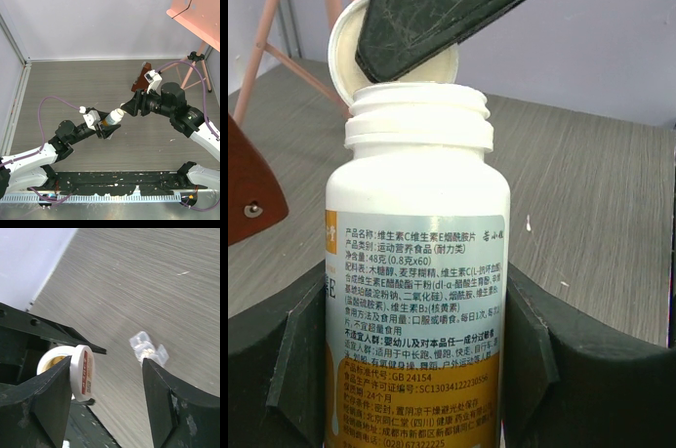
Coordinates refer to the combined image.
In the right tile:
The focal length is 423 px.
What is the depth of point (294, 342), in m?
0.09
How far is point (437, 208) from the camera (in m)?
0.09
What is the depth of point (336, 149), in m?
0.60
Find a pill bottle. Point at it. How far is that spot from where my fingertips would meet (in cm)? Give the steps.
Where the fingertips would meet: at (413, 267), depth ≈ 14.9 cm
Pill bottle: at (419, 204), depth ≈ 9.2 cm
Forward = object depth − fingertip depth = 9.2 − 14.9 = -5.7 cm
Right of the fingertips ≈ 0.3 cm
Down from the fingertips ≈ -2.1 cm
Straight-line distance = √(forward² + right² + down²) = √((-5.7)² + 0.3² + (-2.1)²) = 6.1 cm
